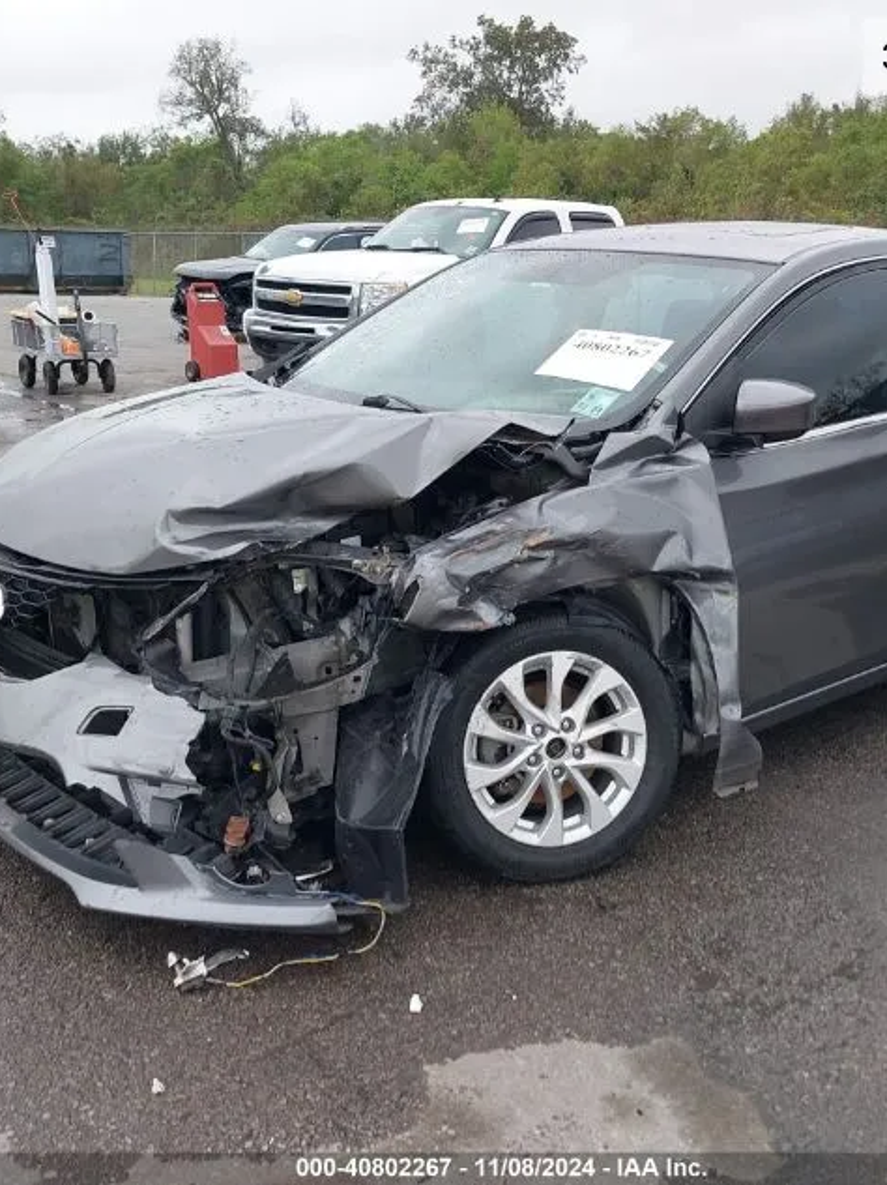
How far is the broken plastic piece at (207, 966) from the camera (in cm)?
302.4
